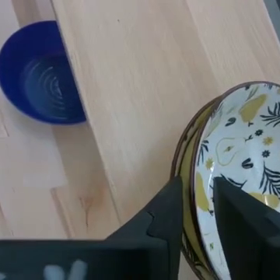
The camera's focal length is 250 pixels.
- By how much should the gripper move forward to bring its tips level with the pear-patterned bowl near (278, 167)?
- 2.0in.
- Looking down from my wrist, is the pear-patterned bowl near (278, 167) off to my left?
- No.
